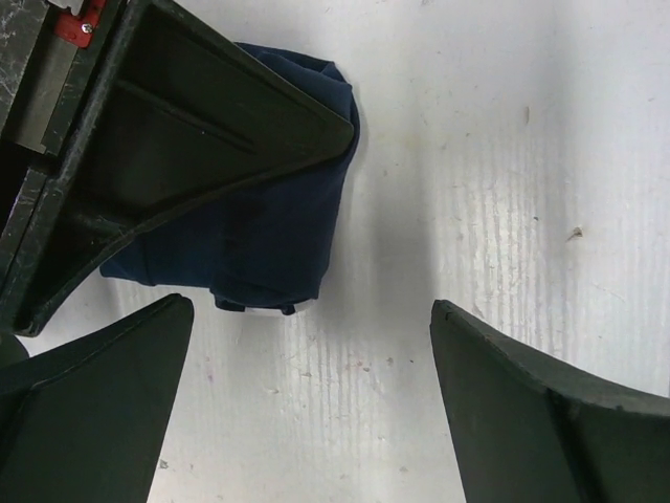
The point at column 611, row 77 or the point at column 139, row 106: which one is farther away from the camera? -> point at column 611, row 77
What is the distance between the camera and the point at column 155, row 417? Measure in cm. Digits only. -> 11.8
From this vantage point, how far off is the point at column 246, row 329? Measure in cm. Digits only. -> 20.1
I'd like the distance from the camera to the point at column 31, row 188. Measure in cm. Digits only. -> 11.0
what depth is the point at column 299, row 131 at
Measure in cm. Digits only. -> 15.1
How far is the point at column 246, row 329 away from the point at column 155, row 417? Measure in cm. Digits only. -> 8.3
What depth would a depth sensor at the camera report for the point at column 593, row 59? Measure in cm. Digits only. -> 17.0
